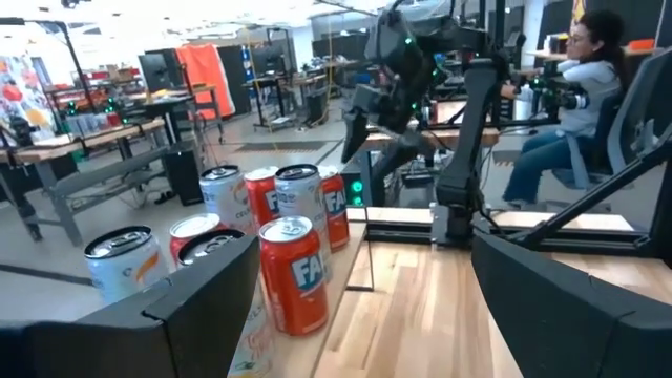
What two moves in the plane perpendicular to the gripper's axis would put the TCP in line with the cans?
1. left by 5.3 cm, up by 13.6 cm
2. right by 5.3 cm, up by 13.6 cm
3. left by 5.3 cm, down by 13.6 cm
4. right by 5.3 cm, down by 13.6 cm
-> 3
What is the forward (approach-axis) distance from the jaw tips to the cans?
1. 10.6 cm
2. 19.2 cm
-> 2
